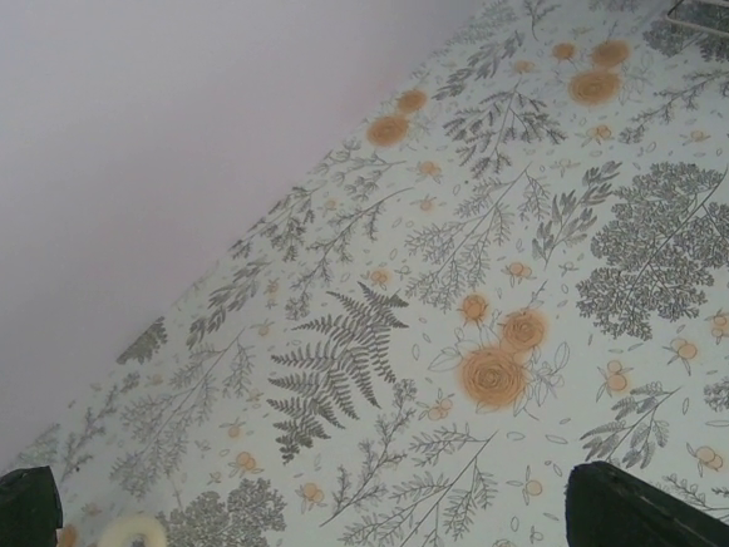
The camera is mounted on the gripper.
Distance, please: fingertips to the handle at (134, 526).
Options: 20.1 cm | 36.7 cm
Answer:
36.7 cm
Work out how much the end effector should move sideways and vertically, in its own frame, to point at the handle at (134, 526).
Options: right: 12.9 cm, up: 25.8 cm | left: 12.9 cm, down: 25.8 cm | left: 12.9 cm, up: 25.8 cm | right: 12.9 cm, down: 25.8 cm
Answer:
left: 12.9 cm, down: 25.8 cm
